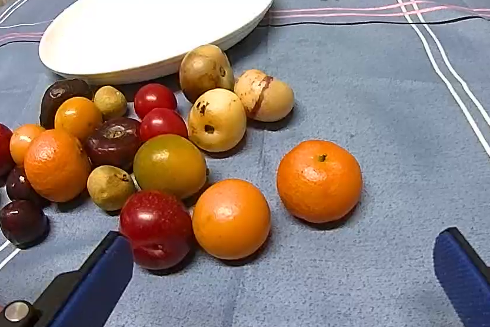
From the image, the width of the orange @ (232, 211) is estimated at 3.6 cm.
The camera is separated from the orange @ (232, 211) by 15.7 cm.
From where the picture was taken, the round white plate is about 36.7 cm away.
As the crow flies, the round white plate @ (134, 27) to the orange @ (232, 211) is 29.5 cm.
